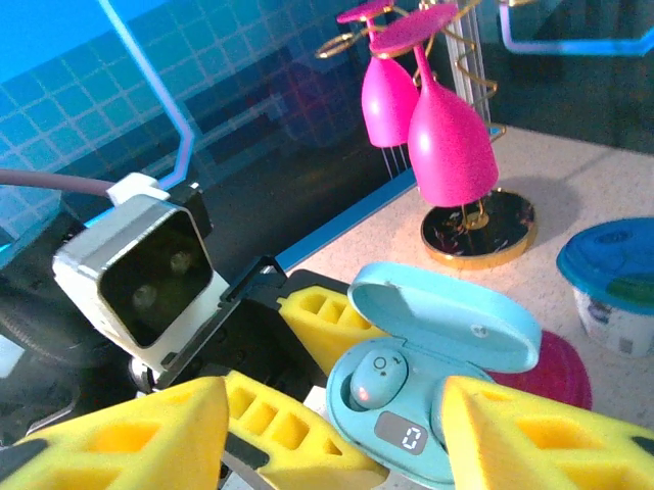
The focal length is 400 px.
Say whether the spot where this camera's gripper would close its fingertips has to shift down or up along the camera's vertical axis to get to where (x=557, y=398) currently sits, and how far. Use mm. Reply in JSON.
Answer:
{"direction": "down", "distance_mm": 68}

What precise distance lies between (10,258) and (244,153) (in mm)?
483

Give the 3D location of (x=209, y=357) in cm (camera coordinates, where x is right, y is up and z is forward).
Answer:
(-5.0, -4.6, 16.9)

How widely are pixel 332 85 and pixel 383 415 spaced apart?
621 millimetres

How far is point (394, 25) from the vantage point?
357 mm

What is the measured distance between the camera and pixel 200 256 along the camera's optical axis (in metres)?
0.157

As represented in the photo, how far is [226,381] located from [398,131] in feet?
1.530

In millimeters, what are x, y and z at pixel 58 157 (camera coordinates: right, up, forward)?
(-356, 121, 522)

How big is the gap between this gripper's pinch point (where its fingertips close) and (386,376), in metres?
0.038

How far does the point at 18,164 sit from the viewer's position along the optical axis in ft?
1.660

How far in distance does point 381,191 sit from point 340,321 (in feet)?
2.046

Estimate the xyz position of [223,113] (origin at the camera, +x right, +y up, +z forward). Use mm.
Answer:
(-157, 202, 595)

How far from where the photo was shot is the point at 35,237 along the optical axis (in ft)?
0.620

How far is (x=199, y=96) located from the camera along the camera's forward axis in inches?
22.46

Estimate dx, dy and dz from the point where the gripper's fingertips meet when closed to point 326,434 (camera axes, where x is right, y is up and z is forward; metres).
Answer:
(-0.002, -0.025, 0.035)

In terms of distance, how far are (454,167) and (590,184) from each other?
31.1cm

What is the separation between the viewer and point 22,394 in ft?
0.752

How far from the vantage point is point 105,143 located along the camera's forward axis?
541 millimetres

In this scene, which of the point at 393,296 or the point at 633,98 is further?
the point at 633,98

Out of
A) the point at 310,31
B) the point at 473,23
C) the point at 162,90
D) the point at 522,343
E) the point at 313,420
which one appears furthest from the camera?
the point at 473,23

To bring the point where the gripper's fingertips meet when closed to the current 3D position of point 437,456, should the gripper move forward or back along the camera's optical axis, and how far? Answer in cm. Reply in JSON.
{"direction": "forward", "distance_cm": 2.0}

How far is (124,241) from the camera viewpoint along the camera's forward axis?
128 millimetres

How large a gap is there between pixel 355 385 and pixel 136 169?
55.0 cm

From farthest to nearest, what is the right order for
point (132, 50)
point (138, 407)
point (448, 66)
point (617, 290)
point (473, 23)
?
point (448, 66)
point (473, 23)
point (132, 50)
point (617, 290)
point (138, 407)

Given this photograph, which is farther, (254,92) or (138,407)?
(254,92)

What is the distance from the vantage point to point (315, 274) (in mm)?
181

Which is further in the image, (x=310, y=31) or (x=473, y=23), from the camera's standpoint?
(x=473, y=23)
